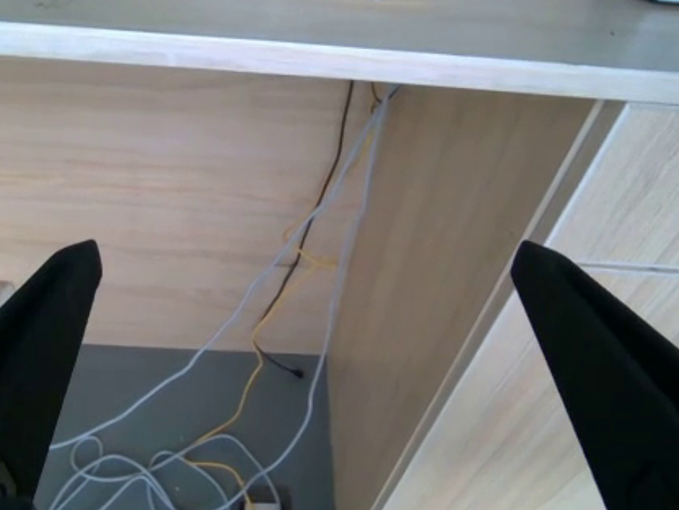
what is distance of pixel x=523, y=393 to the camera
About 58.2 cm from the camera.
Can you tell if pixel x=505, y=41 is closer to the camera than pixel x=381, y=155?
Yes.
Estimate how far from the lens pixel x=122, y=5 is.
I'd estimate 25.6 cm.
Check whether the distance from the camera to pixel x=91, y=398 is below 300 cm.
Yes.
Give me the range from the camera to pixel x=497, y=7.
Looks like 31.7 cm.
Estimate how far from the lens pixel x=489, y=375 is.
Estimated at 56.3 cm.
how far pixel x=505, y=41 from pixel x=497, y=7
roughly 5.3 cm
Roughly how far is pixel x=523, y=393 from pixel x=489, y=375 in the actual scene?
Best guess: 4.9 cm.
